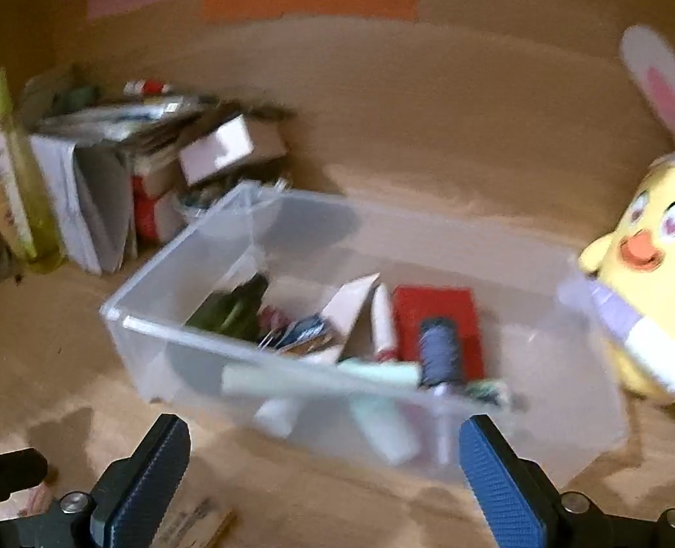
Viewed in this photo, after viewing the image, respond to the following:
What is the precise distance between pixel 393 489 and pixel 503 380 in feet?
0.361

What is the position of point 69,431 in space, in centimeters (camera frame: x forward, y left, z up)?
(19.6, 16.9, -9.5)

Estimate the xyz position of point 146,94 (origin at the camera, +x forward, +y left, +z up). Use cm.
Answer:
(36.8, 20.3, 20.1)

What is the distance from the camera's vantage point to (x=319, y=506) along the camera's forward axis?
176 millimetres

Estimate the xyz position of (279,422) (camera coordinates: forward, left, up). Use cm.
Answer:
(19.4, 2.9, -7.6)

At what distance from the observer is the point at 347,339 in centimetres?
25.5

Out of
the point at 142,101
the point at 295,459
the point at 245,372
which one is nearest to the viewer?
the point at 245,372

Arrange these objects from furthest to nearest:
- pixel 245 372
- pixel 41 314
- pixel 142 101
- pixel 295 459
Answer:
1. pixel 142 101
2. pixel 41 314
3. pixel 295 459
4. pixel 245 372

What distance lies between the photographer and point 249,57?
339mm

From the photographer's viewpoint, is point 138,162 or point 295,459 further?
point 138,162

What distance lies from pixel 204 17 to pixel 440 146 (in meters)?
0.263

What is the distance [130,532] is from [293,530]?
128 millimetres

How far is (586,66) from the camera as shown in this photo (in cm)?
24.4

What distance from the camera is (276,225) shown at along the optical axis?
311 mm

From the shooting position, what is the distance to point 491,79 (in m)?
0.283

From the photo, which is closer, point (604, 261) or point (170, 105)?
point (604, 261)

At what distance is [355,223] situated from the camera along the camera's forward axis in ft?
0.951

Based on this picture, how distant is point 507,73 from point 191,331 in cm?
29.8

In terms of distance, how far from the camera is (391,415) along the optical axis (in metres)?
0.159

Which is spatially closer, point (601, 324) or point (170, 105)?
point (601, 324)

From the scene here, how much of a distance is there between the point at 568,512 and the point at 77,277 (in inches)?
15.91

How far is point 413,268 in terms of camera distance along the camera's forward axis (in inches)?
11.68

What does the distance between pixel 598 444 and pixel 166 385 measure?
22.3cm
